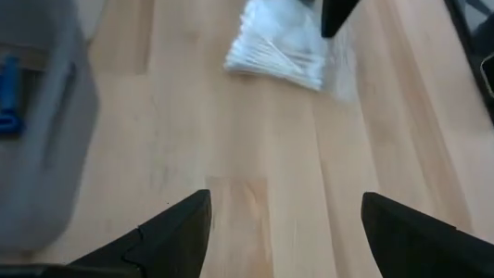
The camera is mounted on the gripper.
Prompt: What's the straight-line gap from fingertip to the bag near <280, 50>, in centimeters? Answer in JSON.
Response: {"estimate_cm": 17.0}

